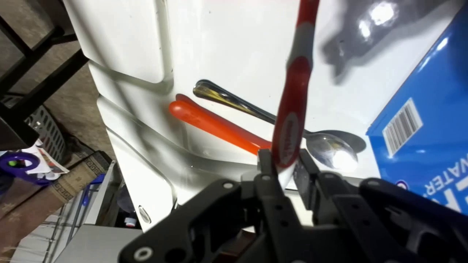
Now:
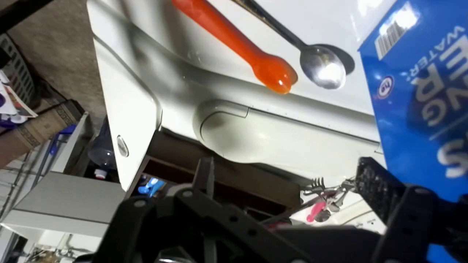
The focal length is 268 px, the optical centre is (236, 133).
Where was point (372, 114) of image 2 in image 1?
hidden
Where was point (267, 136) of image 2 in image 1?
hidden
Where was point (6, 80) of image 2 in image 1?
[40, 143]
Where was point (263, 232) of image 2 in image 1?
on the gripper
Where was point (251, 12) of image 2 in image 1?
[249, 113]
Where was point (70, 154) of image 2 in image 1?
[101, 202]
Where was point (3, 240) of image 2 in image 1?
out of view
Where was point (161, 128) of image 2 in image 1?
[177, 205]
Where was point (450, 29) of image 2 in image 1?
[462, 154]
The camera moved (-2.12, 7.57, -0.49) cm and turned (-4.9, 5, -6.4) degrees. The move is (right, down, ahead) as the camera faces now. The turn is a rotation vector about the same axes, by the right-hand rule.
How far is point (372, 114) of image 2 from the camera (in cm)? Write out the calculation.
Match in image 1: hidden, so can't triangulate
Depth ~ 35.2 cm
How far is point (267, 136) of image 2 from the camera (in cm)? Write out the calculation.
Match in image 1: hidden, so can't triangulate
Depth ~ 39.7 cm
